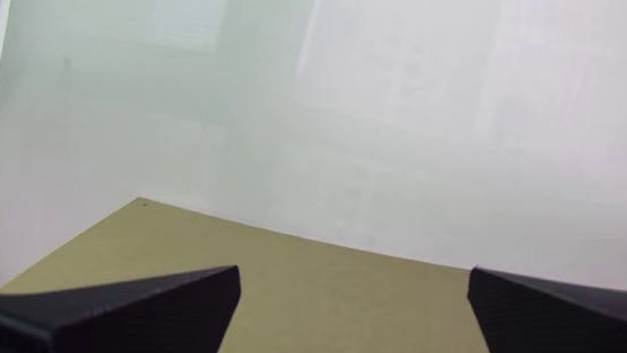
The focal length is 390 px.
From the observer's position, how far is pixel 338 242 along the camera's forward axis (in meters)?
0.59

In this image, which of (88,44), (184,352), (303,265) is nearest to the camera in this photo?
(184,352)

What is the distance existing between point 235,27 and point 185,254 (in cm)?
32.7

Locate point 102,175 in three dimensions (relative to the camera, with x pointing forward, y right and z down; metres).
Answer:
(0.572, -0.347, -0.001)

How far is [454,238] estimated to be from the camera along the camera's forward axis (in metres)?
0.58

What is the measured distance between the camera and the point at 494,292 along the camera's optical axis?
0.290ft

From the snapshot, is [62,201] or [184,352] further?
[62,201]

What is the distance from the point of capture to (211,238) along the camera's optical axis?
489mm

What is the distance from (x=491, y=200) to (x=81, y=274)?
0.57m

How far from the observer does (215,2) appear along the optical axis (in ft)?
1.73

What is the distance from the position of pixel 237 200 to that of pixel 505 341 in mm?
521

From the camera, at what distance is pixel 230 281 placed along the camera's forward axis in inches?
4.10

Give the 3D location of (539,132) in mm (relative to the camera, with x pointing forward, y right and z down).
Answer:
(559, 369, -74)

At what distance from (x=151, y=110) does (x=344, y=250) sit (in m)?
0.36

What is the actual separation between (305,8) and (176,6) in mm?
198

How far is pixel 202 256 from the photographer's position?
43.6 cm

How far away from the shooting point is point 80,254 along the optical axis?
357mm

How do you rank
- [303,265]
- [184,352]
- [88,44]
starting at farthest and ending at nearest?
[88,44], [303,265], [184,352]

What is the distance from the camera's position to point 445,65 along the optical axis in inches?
21.42

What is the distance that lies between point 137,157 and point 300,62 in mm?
291

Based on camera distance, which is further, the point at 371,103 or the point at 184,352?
the point at 371,103

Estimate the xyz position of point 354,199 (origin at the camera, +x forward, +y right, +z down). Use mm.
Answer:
(577, 61, 34)
